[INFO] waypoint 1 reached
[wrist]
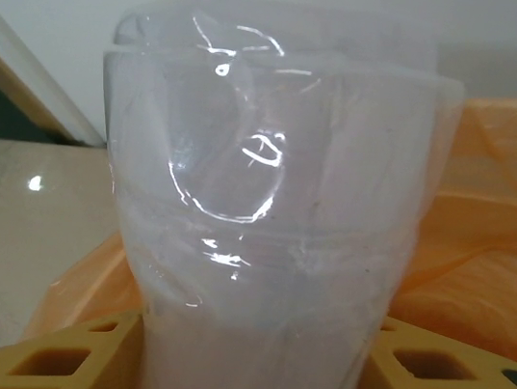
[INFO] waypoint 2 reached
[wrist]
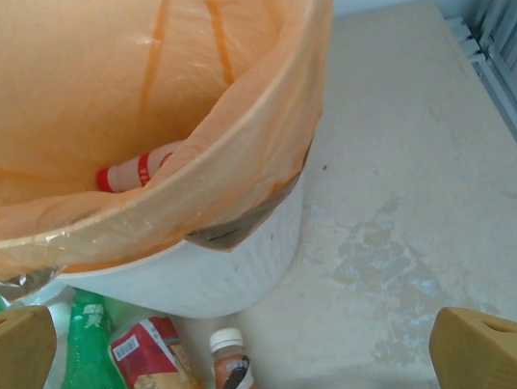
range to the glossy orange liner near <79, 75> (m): 0.346
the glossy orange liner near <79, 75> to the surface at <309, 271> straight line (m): 0.304
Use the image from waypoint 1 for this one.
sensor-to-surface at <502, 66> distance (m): 0.324
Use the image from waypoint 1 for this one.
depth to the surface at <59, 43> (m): 0.446
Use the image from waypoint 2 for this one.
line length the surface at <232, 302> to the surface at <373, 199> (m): 0.203
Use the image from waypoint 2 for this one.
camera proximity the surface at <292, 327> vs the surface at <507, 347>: surface at <507, 347>
